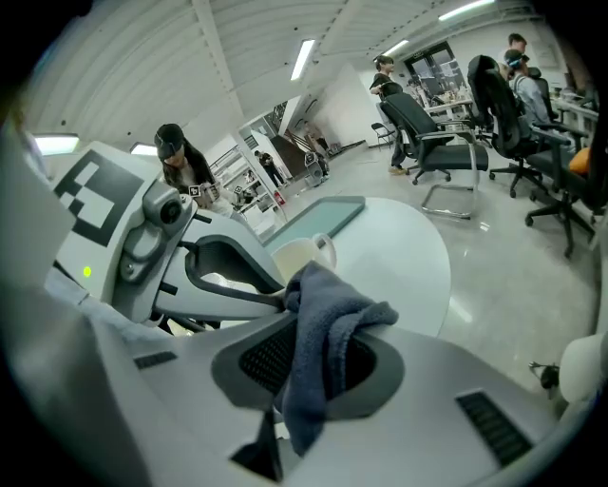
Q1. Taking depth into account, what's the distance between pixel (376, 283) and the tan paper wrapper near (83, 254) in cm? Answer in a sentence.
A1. I'd need a view that shows the tan paper wrapper, and this one doesn't.

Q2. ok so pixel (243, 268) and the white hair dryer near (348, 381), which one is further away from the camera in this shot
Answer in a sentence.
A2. This image doesn't seem to have a white hair dryer in it.

